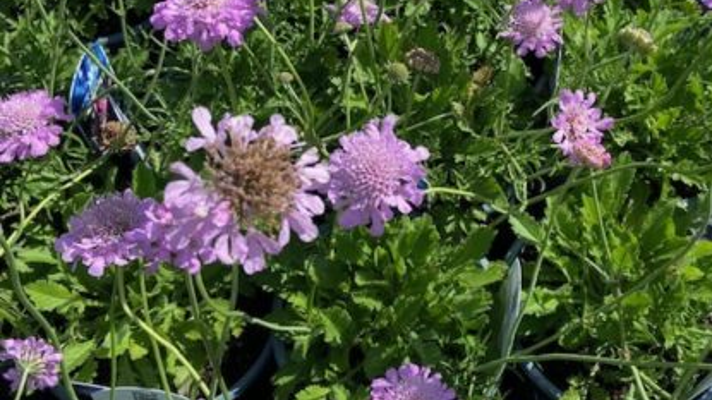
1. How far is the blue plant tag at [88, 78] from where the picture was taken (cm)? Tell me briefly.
Estimated at 96.9cm.
